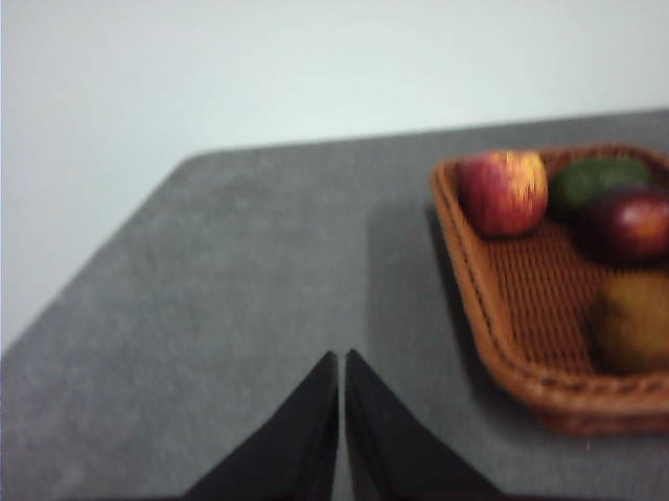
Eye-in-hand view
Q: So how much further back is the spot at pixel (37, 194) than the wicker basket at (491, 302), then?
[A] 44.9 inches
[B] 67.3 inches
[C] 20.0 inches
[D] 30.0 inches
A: C
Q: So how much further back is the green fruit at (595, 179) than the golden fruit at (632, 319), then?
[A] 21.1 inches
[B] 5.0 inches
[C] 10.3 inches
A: B
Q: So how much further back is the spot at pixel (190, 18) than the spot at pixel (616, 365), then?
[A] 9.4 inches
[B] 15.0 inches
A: B
